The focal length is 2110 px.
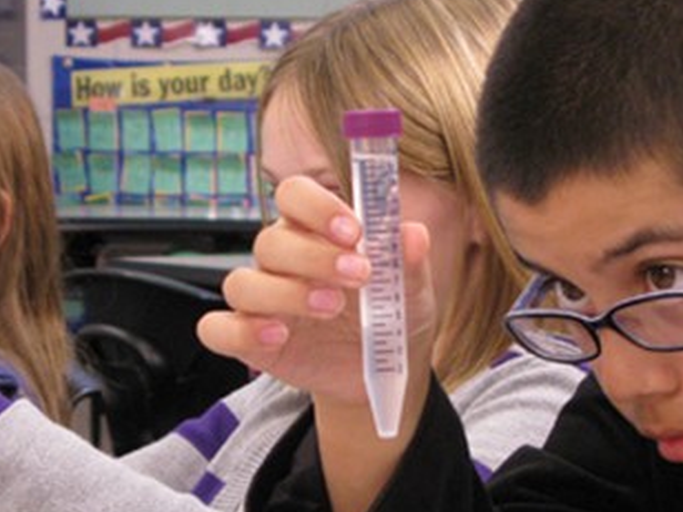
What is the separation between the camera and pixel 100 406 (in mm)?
2478

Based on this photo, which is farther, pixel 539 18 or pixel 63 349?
pixel 63 349

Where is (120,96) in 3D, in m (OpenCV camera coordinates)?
(-0.48, -0.34, 4.61)

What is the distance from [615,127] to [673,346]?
0.11m

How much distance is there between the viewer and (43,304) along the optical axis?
90.2 inches

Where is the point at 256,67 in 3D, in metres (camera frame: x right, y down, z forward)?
(-0.18, -0.40, 4.54)

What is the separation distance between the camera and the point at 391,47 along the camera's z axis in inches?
62.2

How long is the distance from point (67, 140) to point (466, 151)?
316cm

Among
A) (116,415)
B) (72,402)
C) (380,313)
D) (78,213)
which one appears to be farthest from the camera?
(78,213)

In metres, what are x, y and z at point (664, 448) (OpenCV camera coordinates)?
(0.16, 0.10, 1.04)

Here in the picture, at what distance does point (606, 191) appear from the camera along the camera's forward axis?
3.30ft

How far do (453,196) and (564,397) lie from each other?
172mm

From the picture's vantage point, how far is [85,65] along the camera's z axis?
4.64 meters

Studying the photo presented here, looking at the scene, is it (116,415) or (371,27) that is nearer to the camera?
(371,27)

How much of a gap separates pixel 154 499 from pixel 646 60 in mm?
518

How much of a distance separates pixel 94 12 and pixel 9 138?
7.69 ft

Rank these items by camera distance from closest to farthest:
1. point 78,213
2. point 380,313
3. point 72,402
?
point 380,313, point 72,402, point 78,213

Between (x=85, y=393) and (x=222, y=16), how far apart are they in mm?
2443

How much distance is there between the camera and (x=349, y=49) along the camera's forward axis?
1.57 m

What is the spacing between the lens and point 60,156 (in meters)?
4.63

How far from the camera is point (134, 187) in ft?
15.0

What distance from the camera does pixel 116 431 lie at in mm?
2954

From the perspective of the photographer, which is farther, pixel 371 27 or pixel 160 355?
pixel 160 355
